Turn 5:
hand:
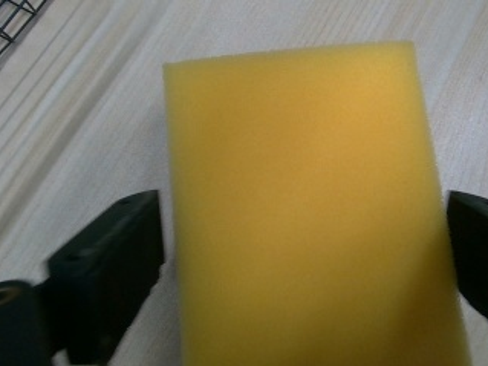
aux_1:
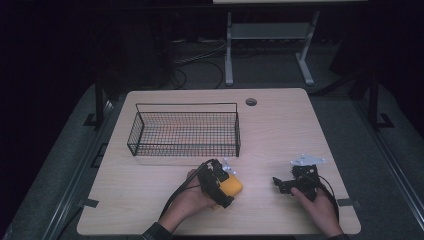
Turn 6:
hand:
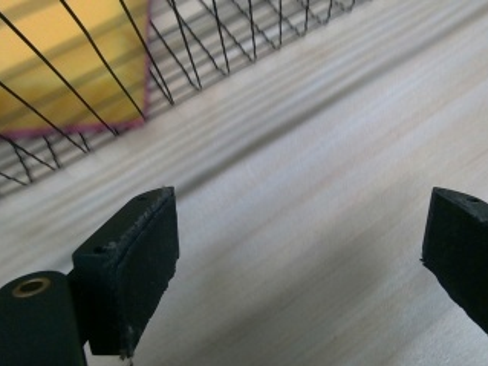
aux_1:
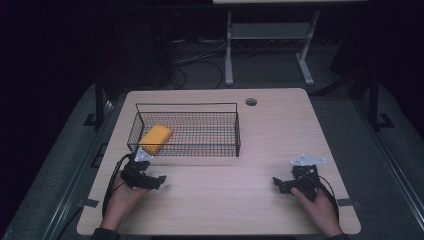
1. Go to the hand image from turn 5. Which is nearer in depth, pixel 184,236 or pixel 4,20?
pixel 184,236
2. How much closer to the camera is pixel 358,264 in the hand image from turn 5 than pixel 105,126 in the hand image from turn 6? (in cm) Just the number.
6.6
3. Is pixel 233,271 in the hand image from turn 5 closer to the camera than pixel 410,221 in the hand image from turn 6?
Yes
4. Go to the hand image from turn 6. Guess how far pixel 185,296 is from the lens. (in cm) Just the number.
12.0
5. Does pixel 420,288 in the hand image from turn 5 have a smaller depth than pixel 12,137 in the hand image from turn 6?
Yes
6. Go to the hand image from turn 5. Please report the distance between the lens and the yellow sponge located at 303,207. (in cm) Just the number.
8.1
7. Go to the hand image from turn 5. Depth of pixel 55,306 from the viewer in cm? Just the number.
6.2
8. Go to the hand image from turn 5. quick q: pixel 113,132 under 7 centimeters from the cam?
No
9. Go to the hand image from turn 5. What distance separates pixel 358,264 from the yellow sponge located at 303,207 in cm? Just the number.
1.9
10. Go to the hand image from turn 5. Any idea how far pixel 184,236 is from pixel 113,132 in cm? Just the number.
6.0
